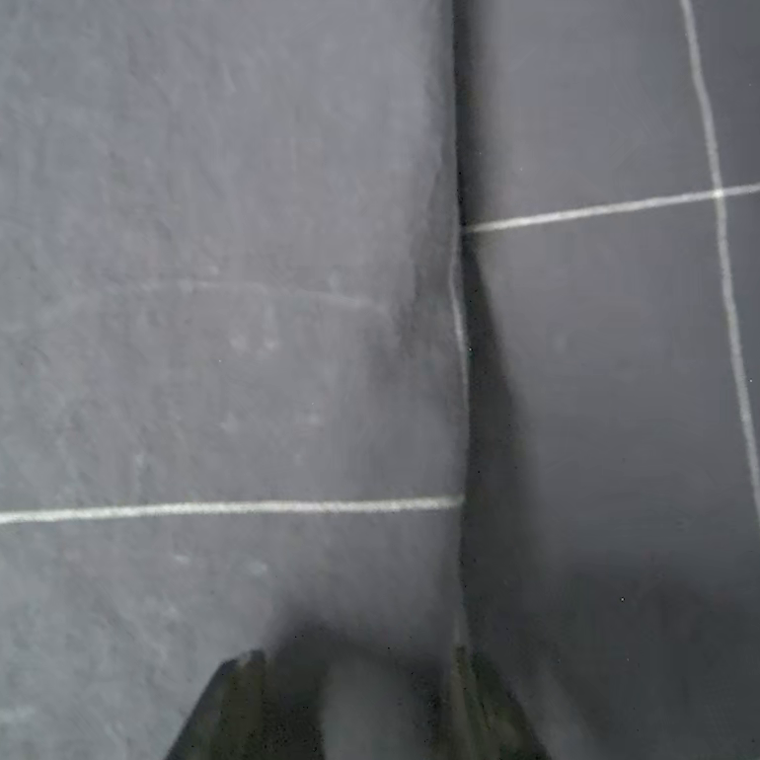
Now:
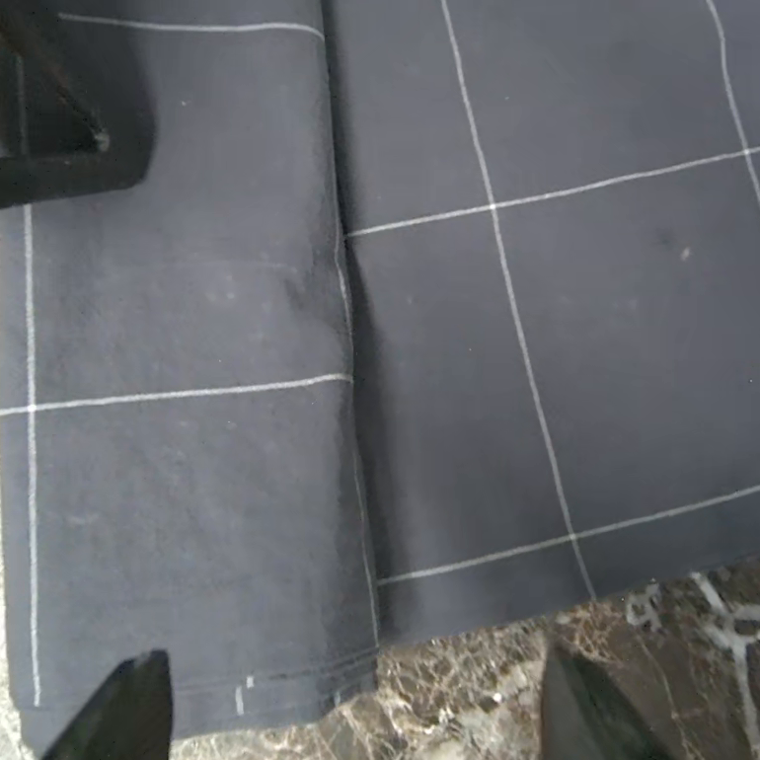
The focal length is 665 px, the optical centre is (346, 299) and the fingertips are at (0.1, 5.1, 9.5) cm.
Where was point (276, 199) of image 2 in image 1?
[356, 178]
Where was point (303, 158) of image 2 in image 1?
[405, 102]
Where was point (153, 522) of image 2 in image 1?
[124, 727]
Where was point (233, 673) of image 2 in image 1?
out of view
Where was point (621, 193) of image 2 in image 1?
out of view
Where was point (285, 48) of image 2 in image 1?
out of view
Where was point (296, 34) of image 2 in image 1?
out of view
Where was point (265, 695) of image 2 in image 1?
out of view
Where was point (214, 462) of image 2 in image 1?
[229, 629]
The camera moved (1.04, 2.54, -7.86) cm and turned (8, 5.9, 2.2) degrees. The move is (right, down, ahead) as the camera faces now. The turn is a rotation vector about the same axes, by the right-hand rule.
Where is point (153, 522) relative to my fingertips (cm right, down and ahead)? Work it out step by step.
In image 1: (124, 727)
Lens distortion: small
Corrected for the turn = (124, 727) rotated by (-8, -5.9, -2.2) degrees = (35, 907)
Disparity in y = 907 − 522 = 385 px
Pixels from centre = 907 − 299 = 608 px
Depth = (focal length × move down − pixels from centre × move ahead) / disparity = (665 × 2.54 − 608 × (-7.86)) / 385 = (1689.1 − (-4778.88)) / 385 = 6467.98 / 385 = 16.8 cm
Right of the camera ≈ -4.9 cm
Down from the camera ≈ 5.2 cm
Offset = (right, down, depth) − fingertips = (-4.9, 5.2, 16.8) − (0.1, 5.1, 9.5) = (-5.0, 0.1, 7.3) cm
Would closing now pinch that exact spot? no
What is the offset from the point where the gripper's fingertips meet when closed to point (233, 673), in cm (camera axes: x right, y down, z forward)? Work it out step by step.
In image 1: out of view, so can't triangulate
Depth by eye ≈ 15.9 cm
Right of the camera ≈ -2.7 cm
Down from the camera ≈ 8.3 cm
Offset = (right, down, depth) − fingertips = (-2.7, 8.3, 15.9) − (0.1, 5.1, 9.5) = (-2.8, 3.2, 6.4) cm
Would closing now pinch that exact spot? no
